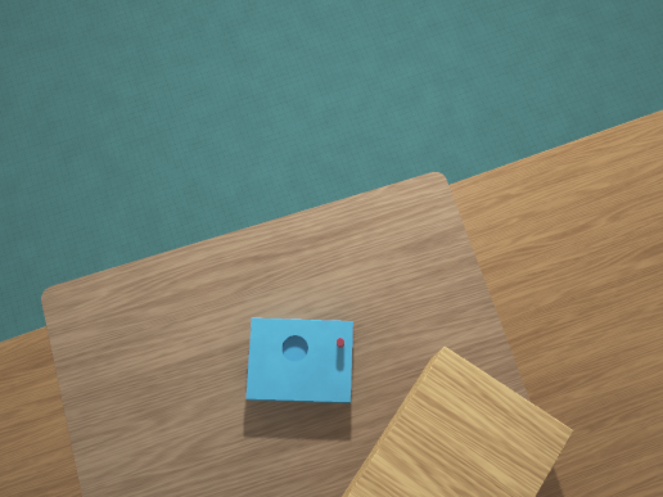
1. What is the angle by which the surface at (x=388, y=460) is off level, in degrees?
0 degrees
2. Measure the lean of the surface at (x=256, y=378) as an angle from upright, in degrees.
90 degrees
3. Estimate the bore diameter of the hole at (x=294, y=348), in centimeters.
3.3 cm
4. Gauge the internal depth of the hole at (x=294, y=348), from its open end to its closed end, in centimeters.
1.0 cm
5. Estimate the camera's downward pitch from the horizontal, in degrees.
73 degrees
